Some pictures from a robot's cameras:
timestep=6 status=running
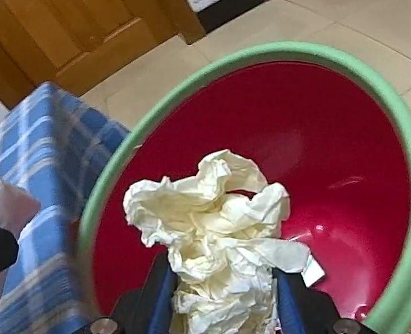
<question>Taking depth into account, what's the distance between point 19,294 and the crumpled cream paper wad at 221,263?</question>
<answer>Close to 16.8 centimetres.</answer>
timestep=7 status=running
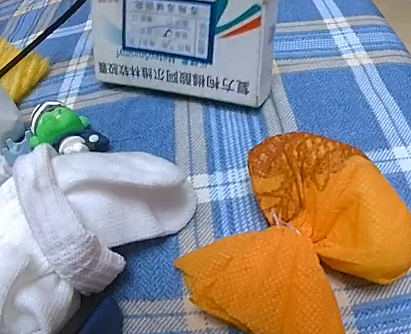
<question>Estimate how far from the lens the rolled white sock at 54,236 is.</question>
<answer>Roughly 10.2 centimetres from the viewpoint.</answer>
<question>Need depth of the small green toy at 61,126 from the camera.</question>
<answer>Roughly 14.7 centimetres from the viewpoint.</answer>
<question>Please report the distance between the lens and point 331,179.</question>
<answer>It's about 11.2 centimetres away.</answer>
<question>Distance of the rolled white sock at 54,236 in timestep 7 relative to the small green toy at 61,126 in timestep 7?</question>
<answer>Close to 5.9 centimetres.</answer>
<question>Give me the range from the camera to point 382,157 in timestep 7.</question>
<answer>Estimated at 14.3 centimetres.</answer>
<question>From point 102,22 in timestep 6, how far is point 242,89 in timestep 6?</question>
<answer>About 155.8 centimetres, straight-line.</answer>
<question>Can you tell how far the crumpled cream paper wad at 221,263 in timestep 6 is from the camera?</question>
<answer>I'd say 9.9 centimetres.</answer>
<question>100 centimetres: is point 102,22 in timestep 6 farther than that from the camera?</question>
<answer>Yes</answer>
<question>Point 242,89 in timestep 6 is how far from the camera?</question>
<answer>Roughly 27.8 centimetres.</answer>
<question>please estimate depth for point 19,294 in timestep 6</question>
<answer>Maybe 19.4 centimetres.</answer>
